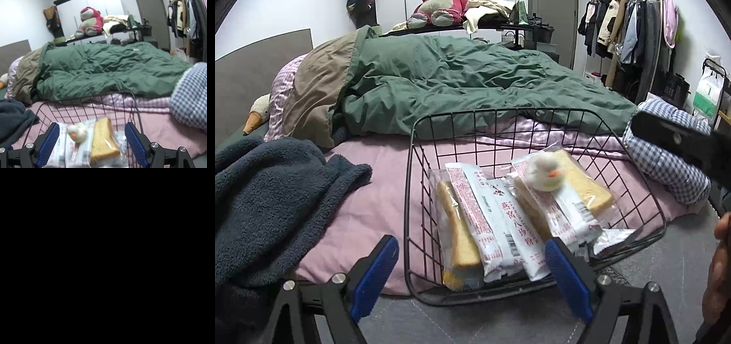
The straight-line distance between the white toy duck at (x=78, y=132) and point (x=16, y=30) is 2.01 m.
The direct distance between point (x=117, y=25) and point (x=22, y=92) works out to 1.40 m.
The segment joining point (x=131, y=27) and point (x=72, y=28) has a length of 1.58 m.
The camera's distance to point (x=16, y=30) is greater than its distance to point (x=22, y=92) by 0.64 m.
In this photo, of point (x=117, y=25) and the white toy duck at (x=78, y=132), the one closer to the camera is the white toy duck at (x=78, y=132).
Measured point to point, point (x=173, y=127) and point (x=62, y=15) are 2.95 m apart.
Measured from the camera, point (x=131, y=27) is 1.42 m away.
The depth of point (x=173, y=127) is 0.26 m.
